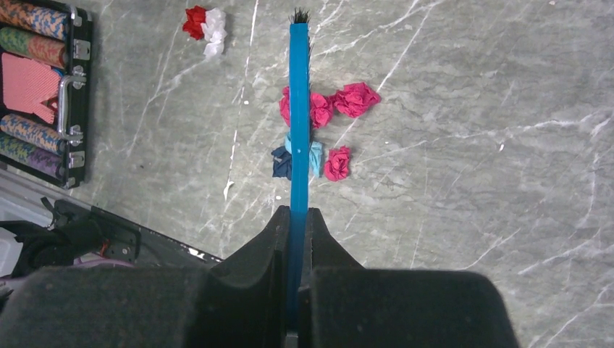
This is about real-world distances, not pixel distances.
The direct distance between the point at x=498, y=225 and the point at x=426, y=78 works out to 19.6 centimetres.
From the look of it, the point at x=434, y=27 is 35.5 centimetres from the camera.
In camera coordinates, the point at x=426, y=78 has a depth of 36.9 centimetres.
Of the point at x=541, y=104 and the point at x=200, y=60, the one farther from the camera is the point at x=200, y=60.
The camera is separated from the point at x=498, y=225 by 37.5 centimetres.
The point at x=87, y=164 sits 56.3 centimetres from the camera.
From the look of it, the point at x=190, y=38 is 45.2 centimetres from the camera.
